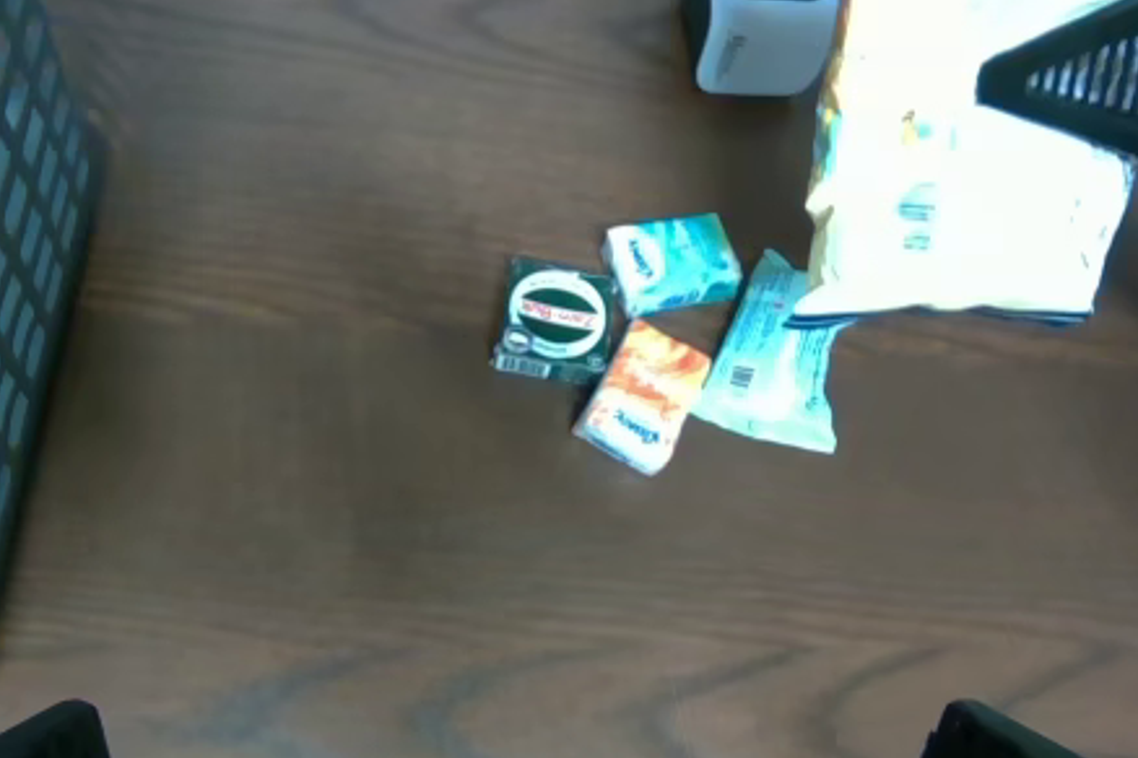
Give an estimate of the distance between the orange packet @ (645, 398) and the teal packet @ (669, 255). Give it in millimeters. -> 94 mm
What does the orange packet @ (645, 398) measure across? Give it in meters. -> 0.050 m
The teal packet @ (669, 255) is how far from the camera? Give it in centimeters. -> 49.6 cm
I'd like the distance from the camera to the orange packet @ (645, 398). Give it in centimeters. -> 46.3 cm
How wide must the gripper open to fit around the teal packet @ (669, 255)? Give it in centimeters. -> 7.3 cm
